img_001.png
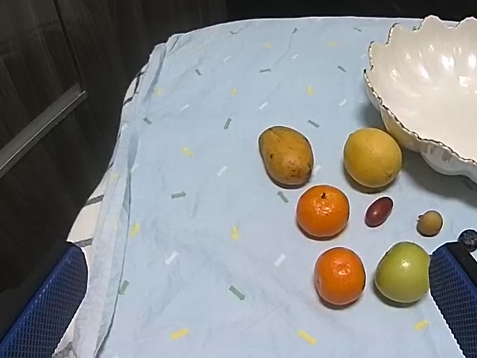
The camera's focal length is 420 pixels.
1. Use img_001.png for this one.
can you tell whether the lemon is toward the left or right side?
right
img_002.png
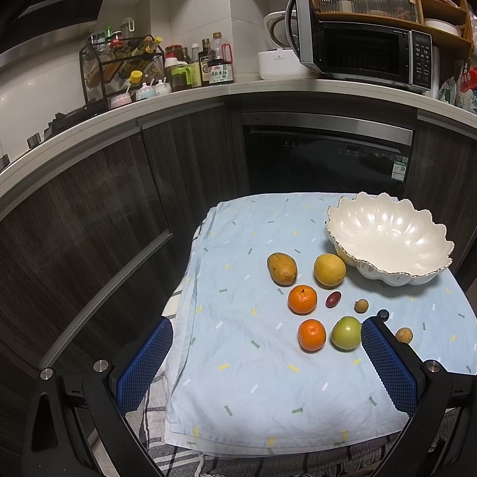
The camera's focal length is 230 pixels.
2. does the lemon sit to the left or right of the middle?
right
